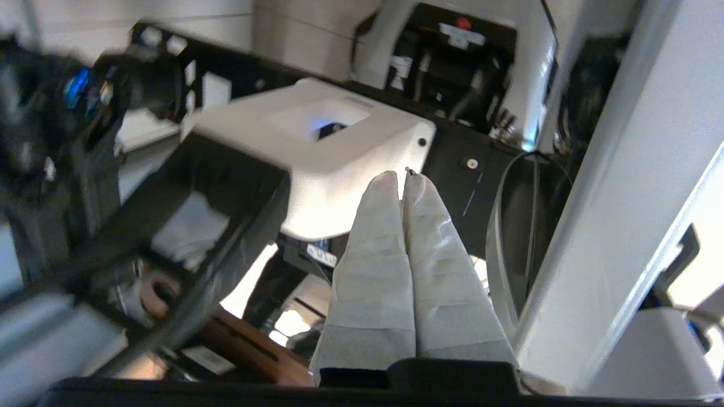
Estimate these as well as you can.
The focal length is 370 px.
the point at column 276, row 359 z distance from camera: 0.93 m.
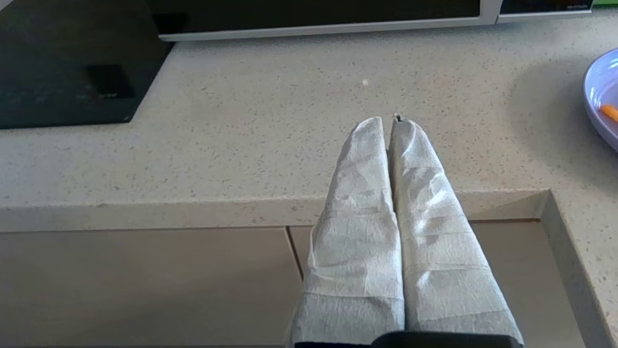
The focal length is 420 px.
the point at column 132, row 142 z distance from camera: 0.38 m.
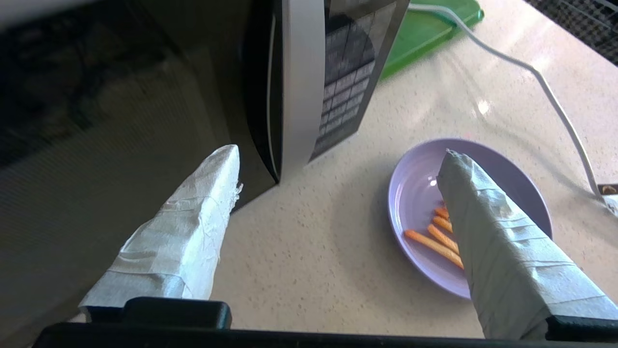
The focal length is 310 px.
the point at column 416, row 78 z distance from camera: 0.45 m.
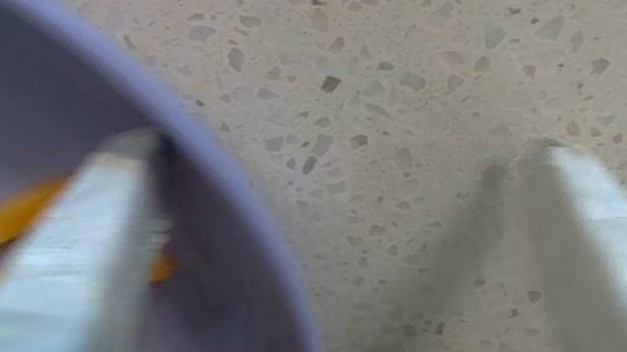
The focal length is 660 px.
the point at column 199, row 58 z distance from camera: 0.12 m.
